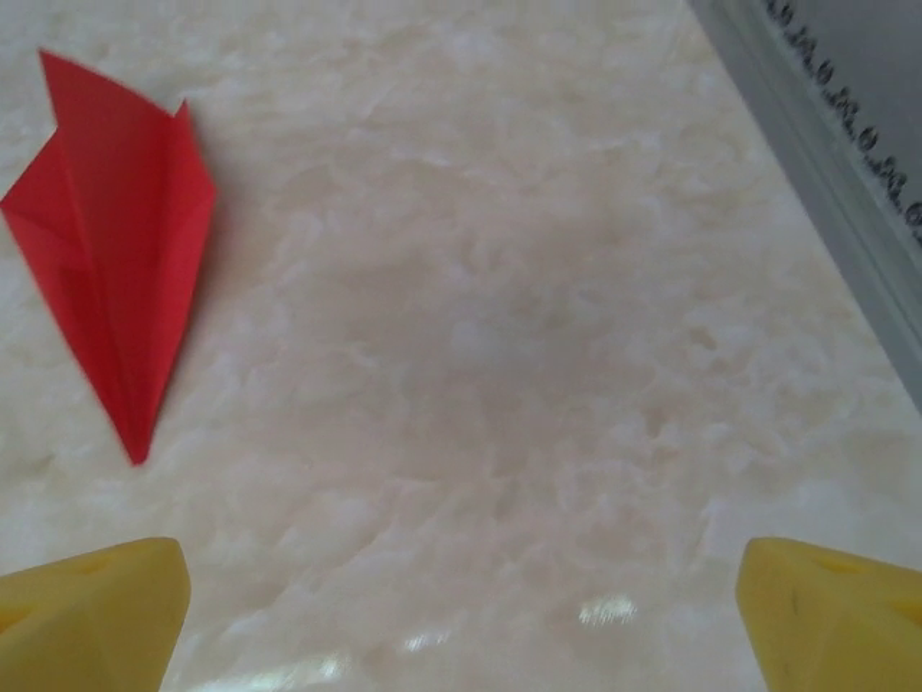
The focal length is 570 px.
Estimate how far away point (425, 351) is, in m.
0.262
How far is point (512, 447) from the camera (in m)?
0.245
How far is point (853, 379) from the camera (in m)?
0.261
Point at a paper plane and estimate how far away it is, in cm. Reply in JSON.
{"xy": [118, 247], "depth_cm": 26.0}
